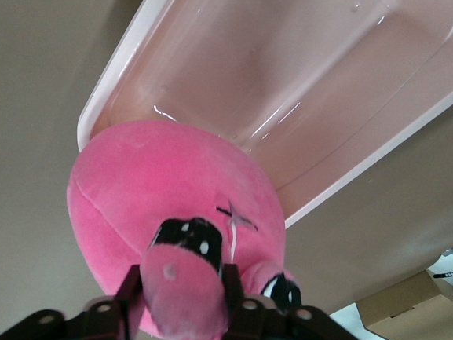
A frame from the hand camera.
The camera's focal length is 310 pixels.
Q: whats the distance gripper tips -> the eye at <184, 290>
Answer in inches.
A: 1.3
